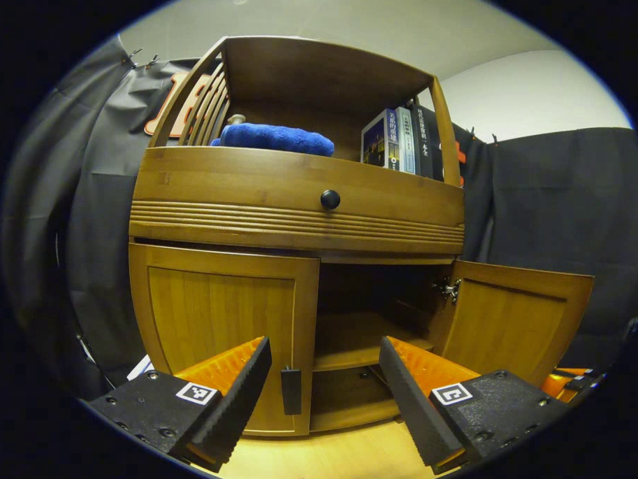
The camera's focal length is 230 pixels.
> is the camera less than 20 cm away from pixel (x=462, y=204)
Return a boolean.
False
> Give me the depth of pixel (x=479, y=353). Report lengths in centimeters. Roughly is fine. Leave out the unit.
25
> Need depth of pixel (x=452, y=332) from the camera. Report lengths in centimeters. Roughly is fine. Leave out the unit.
32
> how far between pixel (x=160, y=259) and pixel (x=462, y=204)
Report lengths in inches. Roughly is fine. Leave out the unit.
19
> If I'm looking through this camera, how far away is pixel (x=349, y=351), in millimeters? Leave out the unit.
377
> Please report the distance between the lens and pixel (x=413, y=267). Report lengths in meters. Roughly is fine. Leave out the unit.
0.48
